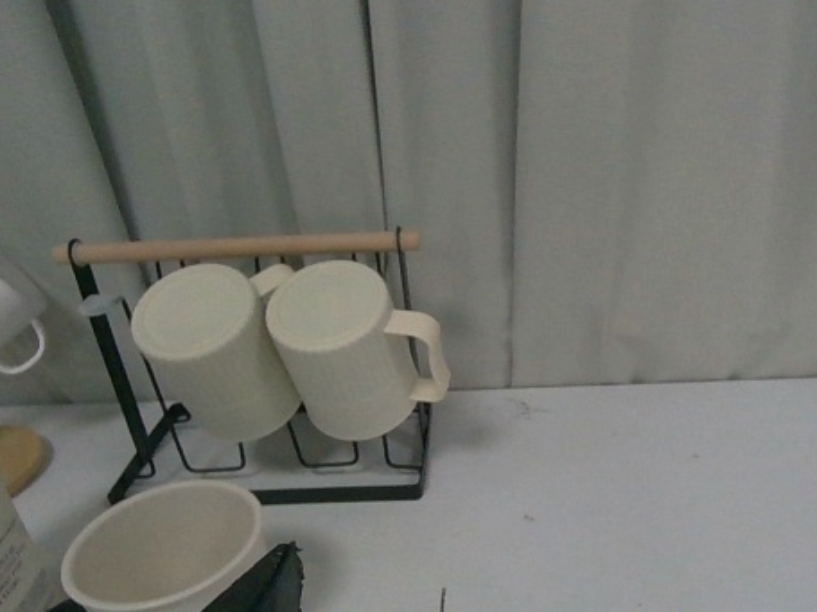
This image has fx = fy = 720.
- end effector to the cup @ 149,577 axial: 21.6 cm
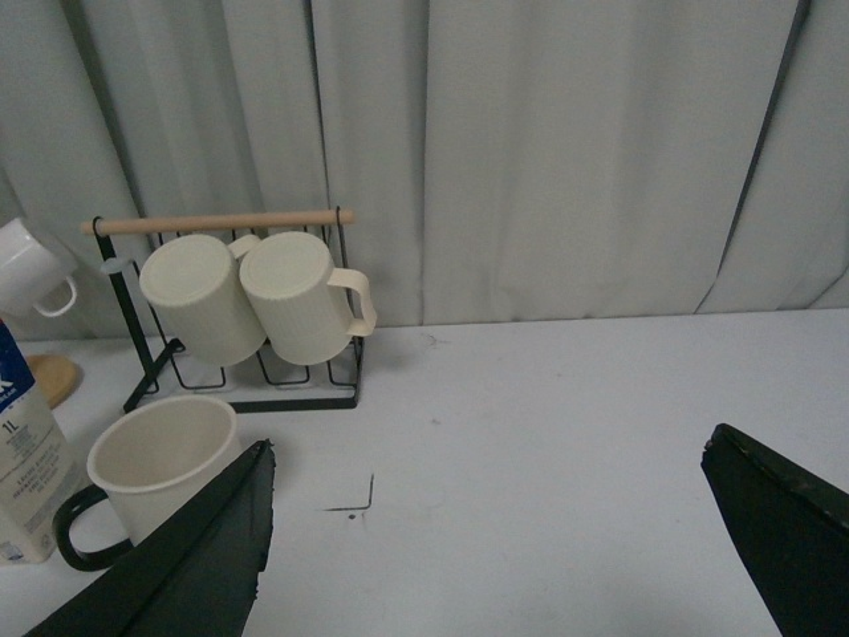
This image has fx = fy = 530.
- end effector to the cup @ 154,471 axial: 21.1 cm
